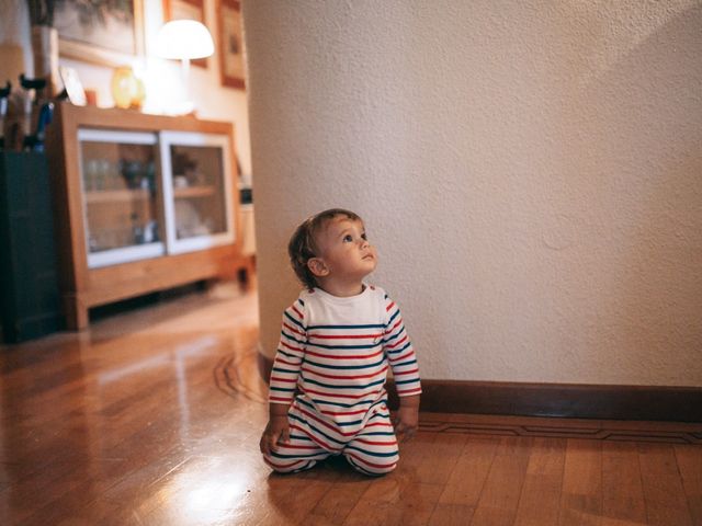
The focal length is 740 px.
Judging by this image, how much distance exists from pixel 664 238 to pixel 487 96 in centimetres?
53

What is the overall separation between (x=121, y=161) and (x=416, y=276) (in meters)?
2.15

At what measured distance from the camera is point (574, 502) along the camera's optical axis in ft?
4.48

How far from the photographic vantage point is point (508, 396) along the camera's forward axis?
1862 mm

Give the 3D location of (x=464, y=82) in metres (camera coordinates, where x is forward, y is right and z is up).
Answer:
(1.82, 0.28, 0.44)

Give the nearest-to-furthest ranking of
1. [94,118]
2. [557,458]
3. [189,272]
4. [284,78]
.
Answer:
[557,458] < [284,78] < [94,118] < [189,272]

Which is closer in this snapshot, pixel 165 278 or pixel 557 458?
pixel 557 458

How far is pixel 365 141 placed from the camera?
6.28ft

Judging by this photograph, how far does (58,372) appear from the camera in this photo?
98.0 inches

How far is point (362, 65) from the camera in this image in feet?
6.19

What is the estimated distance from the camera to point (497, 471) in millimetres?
1521

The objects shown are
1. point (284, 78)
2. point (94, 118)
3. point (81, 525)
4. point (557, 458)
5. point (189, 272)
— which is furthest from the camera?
point (189, 272)

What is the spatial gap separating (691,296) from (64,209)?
8.02 ft

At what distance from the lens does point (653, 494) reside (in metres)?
1.39

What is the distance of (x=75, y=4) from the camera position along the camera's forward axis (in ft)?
11.9

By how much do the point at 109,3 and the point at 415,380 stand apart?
10.3 feet

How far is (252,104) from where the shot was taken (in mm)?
2100

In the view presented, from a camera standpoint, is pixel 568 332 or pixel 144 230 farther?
pixel 144 230

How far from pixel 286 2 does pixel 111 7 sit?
2378mm

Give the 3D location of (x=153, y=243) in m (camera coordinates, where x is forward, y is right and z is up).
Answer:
(3.71, -0.99, 0.10)

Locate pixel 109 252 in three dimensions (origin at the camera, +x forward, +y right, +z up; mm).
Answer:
(3391, -1102, 47)

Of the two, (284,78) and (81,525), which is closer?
(81,525)

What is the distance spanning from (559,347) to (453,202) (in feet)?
1.46
